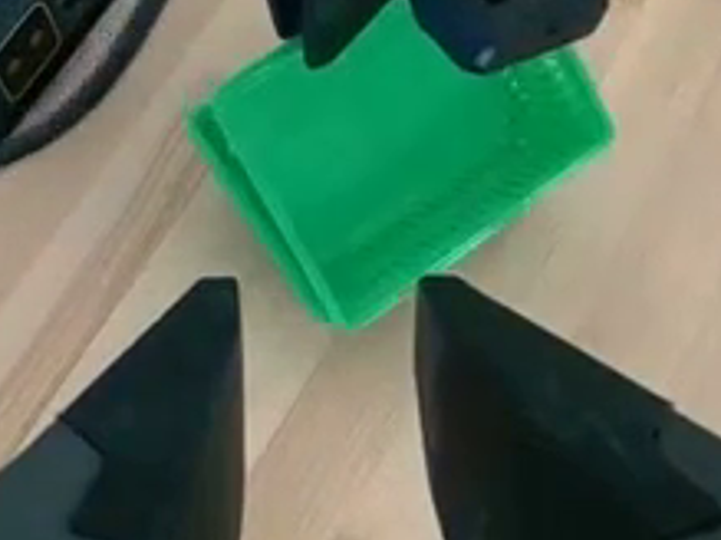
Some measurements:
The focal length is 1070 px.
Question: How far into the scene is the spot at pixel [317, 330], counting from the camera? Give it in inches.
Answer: 20.0 inches, roughly.

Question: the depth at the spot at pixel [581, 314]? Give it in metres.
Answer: 0.525 metres or so.

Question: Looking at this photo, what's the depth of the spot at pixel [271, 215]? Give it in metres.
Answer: Around 0.448 metres.

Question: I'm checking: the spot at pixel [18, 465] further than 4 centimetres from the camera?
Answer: yes

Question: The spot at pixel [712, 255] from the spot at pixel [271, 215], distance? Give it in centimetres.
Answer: Roughly 22.6 centimetres.

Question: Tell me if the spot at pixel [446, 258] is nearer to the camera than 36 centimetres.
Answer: no

